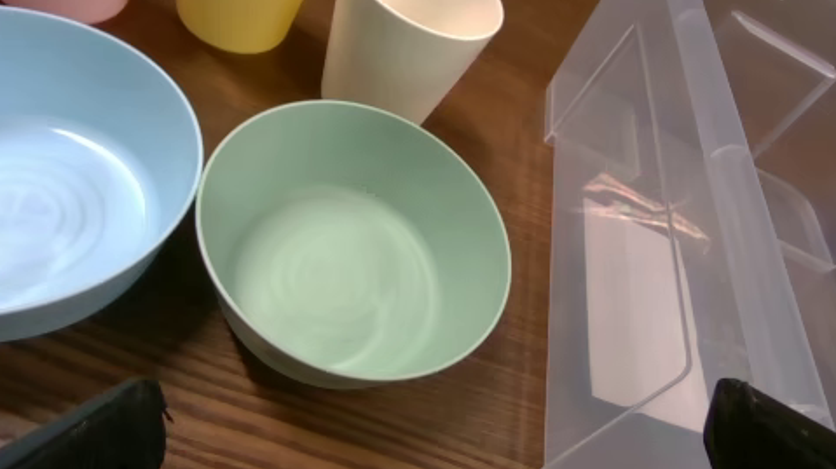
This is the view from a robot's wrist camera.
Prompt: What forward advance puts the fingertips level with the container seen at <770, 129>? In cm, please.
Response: 32.9 centimetres

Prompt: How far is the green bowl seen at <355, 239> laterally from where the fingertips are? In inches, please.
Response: left: 1.5 inches

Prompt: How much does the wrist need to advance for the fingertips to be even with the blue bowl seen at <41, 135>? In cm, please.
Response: 13.7 centimetres

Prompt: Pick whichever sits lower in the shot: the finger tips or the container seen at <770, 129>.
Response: the finger tips

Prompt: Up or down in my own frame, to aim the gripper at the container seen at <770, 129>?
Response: down

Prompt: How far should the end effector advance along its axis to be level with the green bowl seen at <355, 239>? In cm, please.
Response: 15.0 centimetres

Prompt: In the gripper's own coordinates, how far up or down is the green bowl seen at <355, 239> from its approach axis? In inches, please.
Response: down: 2.0 inches

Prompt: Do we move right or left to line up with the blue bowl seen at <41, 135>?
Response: left

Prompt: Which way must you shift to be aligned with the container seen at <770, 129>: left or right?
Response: right

